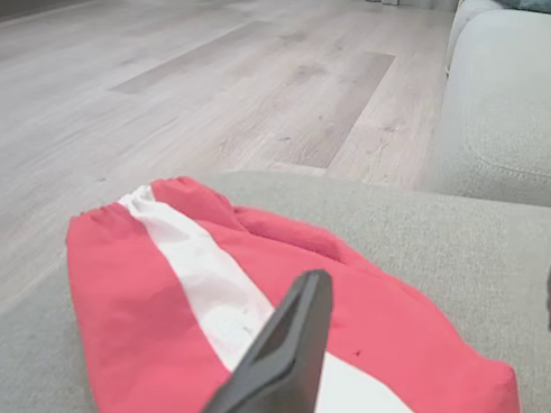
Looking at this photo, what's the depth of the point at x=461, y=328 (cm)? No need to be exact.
28 centimeters
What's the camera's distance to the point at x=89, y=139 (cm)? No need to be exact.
147 centimeters
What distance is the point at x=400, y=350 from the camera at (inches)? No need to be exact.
8 inches
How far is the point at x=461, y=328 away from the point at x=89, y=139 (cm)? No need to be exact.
132 centimeters
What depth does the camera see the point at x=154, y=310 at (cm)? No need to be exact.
27 centimeters
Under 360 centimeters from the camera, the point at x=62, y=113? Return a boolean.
true
